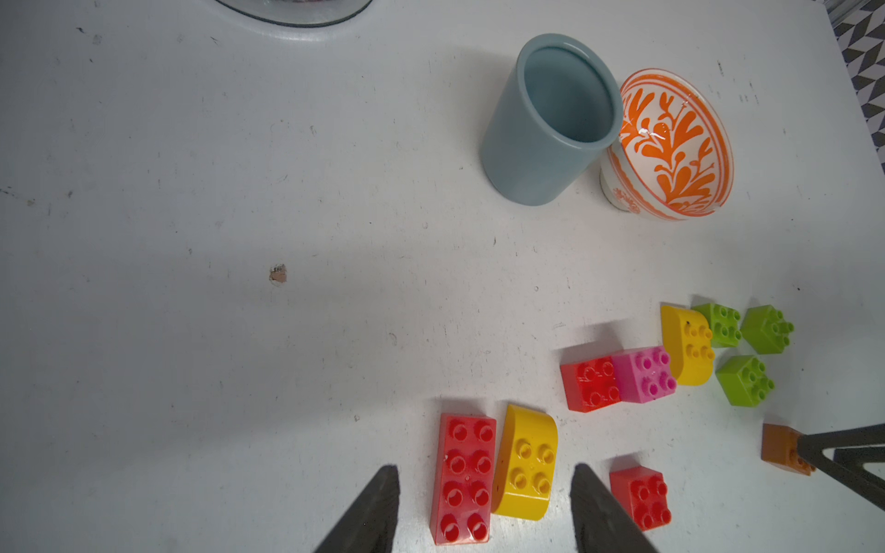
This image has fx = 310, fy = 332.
**Question:** If this photo were flipped vertically, would the pink brick at (643,377) appear on the left or right side of the gripper?
[1] right
[2] left
**Answer:** 1

**Question:** Cropping away the half of the image with the bowl at (668,166), which half would be kept, left or right?
[1] right
[2] left
**Answer:** 2

